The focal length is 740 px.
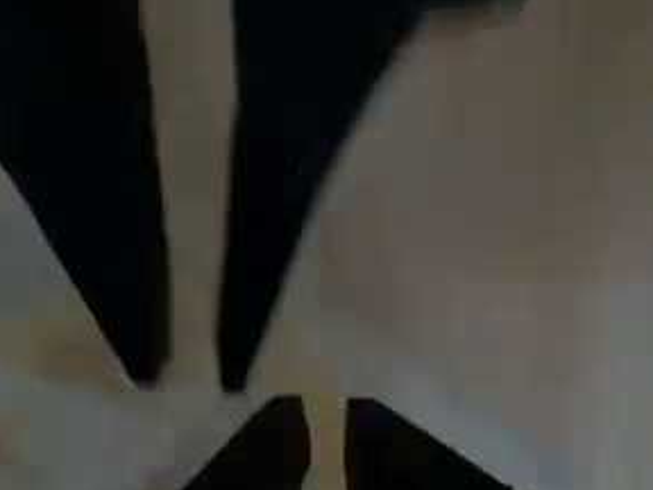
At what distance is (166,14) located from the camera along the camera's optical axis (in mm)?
242

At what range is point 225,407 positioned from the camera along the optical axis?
239 millimetres

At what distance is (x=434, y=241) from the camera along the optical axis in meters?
0.261

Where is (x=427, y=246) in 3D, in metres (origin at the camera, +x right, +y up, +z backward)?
(0.034, -0.001, -0.260)

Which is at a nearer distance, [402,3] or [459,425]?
[402,3]

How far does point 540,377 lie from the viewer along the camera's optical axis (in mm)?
266

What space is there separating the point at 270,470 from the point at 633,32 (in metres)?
0.259

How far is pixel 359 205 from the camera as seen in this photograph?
0.255 metres

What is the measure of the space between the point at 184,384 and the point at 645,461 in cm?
17.0

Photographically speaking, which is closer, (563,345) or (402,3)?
(402,3)

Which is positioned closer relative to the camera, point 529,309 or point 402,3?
point 402,3

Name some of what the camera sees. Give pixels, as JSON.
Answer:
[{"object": "sheet", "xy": [304, 382]}]

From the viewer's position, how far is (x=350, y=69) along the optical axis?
0.093 metres

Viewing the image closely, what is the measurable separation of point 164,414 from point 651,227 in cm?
18.7

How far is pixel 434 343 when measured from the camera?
0.258 m

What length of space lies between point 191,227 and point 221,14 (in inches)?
2.81

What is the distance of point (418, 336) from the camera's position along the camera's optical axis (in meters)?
0.257

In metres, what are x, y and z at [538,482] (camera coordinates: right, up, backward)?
(0.074, -0.084, -0.264)
